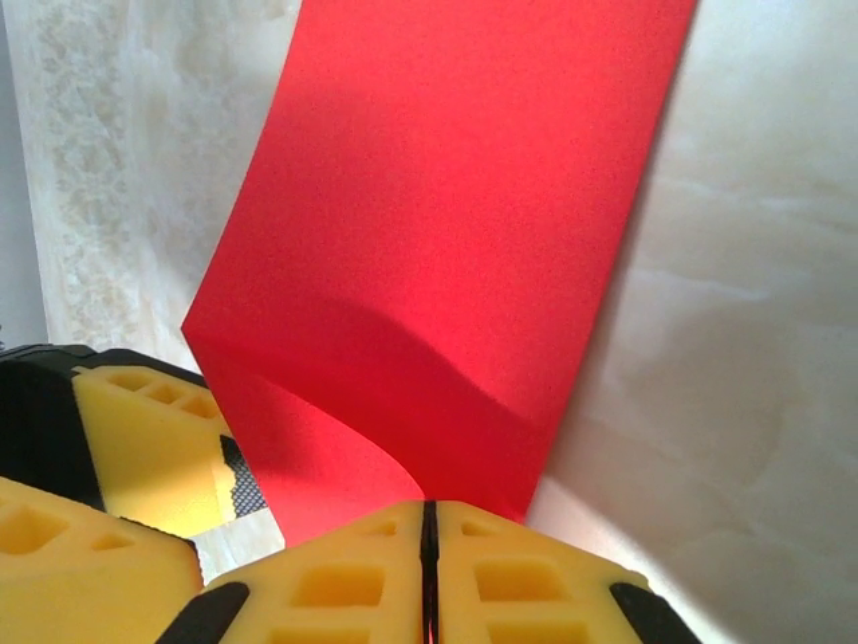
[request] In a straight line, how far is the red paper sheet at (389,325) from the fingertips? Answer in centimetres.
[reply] Approx. 5 cm
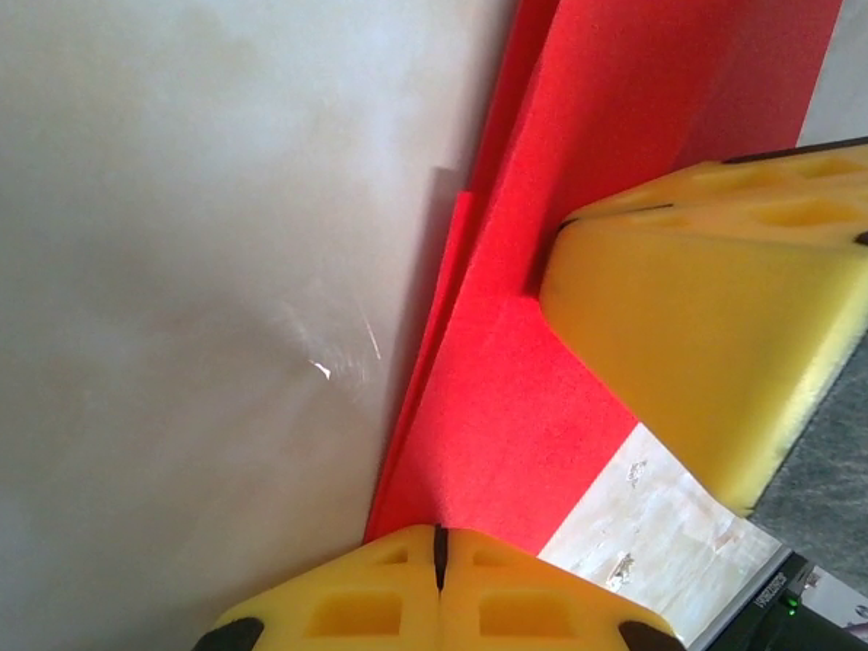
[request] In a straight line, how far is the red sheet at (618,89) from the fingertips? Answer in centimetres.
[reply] Approx. 8 cm
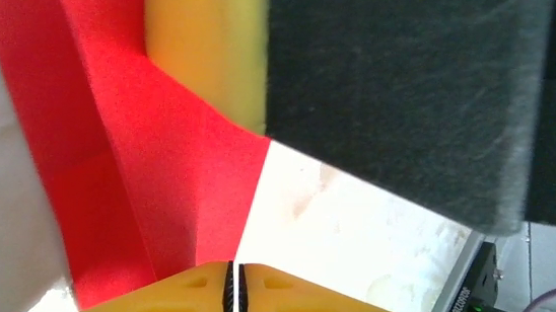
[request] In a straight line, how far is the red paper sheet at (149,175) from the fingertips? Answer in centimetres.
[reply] Approx. 4 cm
